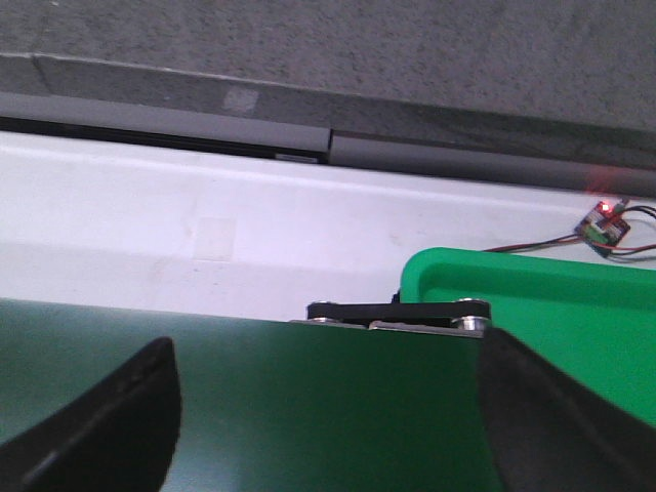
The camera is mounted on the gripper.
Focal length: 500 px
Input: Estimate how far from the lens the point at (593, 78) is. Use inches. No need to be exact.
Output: 17in
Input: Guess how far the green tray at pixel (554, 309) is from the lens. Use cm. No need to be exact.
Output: 41cm
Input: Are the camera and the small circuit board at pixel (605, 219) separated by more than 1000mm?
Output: nope
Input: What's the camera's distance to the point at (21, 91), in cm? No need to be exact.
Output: 40cm
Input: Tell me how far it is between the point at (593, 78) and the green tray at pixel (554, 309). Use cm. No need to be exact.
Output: 20cm
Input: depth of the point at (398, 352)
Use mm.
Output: 305mm
